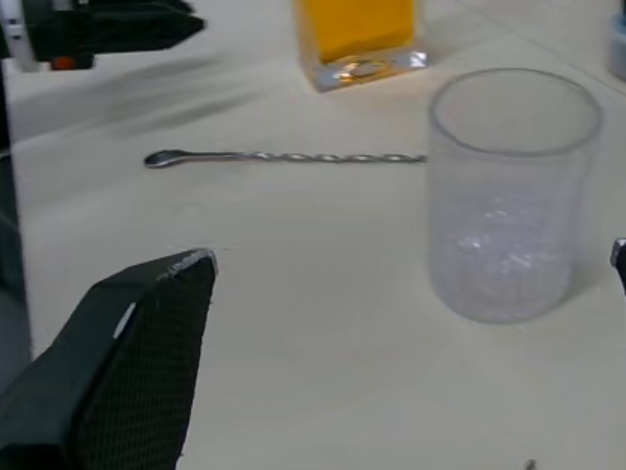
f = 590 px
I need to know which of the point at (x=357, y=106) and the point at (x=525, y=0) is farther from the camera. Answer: The point at (x=525, y=0).
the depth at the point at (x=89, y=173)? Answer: 15.1 inches.
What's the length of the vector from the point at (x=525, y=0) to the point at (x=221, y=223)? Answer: 14.7 inches.
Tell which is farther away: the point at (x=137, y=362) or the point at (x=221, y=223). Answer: The point at (x=221, y=223).
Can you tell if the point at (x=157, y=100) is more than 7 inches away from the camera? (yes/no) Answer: Yes.
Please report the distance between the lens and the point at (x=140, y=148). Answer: 15.9 inches.
